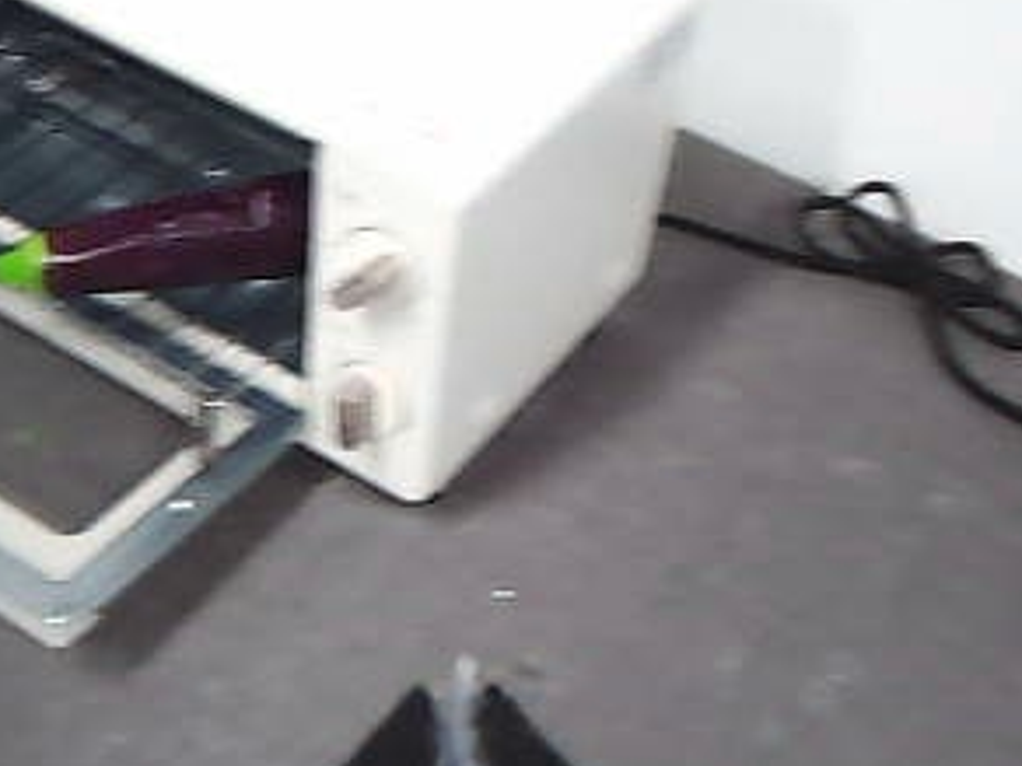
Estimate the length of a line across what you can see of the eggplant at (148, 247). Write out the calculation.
Real size: about 3.9 cm
Endpoints: (140, 204), (158, 293)
Size in the image = sqrt((158 - 140)^2 + (293 - 204)^2) = 91 px
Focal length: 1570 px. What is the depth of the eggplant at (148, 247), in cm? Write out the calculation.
Distance from the camera = focal length * real size / size in the image = 1570 * 3.9 / 91 = 67.3 cm
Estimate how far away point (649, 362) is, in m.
0.831
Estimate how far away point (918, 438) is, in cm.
81.3
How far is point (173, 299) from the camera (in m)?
0.753
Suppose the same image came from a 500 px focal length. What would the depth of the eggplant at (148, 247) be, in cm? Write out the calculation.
Distance from the camera = focal length * real size / size in the image = 500 * 3.9 / 91 = 21.4 cm
